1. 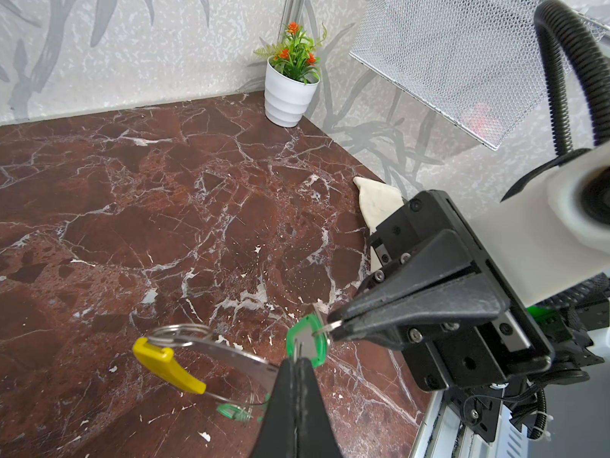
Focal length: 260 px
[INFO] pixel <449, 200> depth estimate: 164 millimetres
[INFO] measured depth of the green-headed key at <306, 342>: 114 millimetres
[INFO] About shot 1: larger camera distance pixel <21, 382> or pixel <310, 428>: pixel <21, 382>
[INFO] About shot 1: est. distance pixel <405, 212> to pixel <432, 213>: 17 millimetres
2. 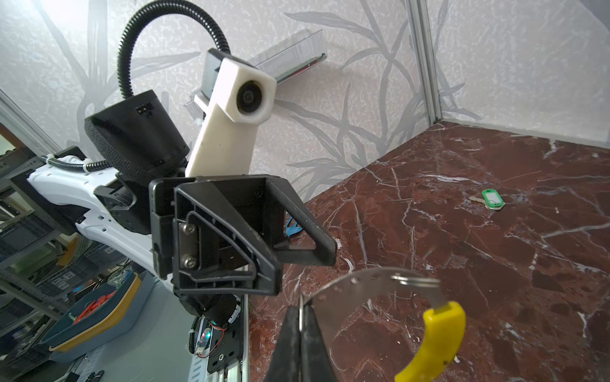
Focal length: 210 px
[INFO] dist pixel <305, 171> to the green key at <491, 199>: 482 millimetres
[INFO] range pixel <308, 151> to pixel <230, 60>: 588 millimetres
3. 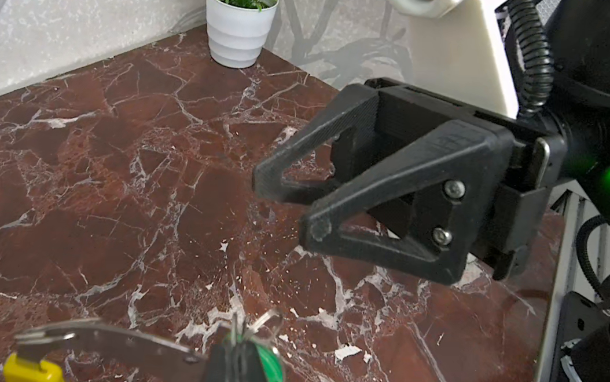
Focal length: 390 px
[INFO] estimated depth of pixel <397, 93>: 205 millimetres
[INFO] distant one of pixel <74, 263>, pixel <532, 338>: pixel <532, 338>
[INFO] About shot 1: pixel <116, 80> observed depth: 499 millimetres
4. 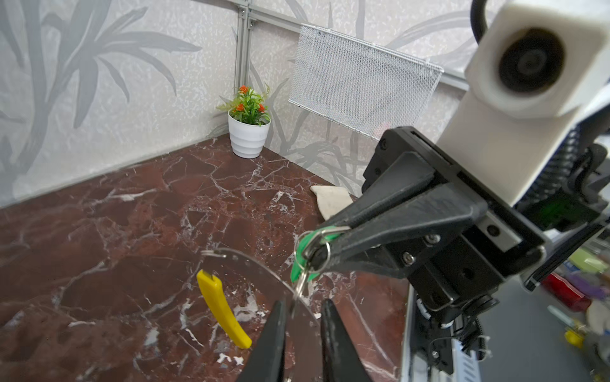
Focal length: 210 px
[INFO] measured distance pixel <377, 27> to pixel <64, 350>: 806 millimetres
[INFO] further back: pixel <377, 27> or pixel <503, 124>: pixel <377, 27>
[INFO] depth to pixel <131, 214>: 433 millimetres
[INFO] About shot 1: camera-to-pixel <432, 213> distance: 153 millimetres
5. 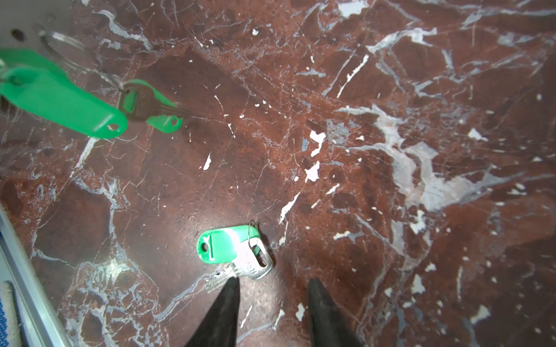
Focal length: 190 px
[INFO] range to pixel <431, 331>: 102 millimetres
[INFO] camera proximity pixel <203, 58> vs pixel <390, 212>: pixel <390, 212>
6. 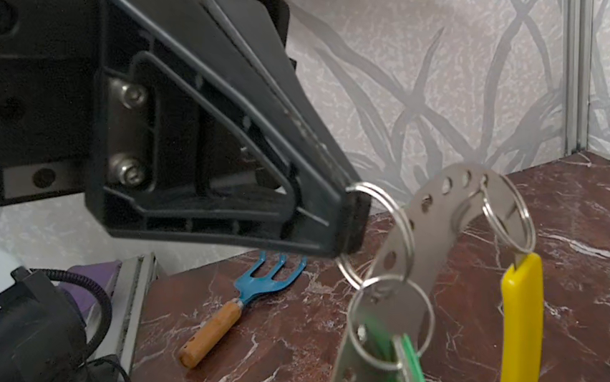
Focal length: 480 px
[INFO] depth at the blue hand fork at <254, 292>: 596 millimetres
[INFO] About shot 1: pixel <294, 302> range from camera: 374 millimetres
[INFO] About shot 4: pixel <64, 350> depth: 265 millimetres
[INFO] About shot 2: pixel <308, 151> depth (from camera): 712 millimetres
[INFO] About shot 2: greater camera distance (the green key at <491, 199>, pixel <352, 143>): pixel <352, 143>
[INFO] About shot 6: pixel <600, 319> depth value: 433 millimetres
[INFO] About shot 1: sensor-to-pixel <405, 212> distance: 166 millimetres
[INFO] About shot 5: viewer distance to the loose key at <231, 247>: 134 millimetres
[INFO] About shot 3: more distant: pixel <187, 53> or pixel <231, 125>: pixel <187, 53>
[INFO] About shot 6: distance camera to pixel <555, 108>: 800 millimetres
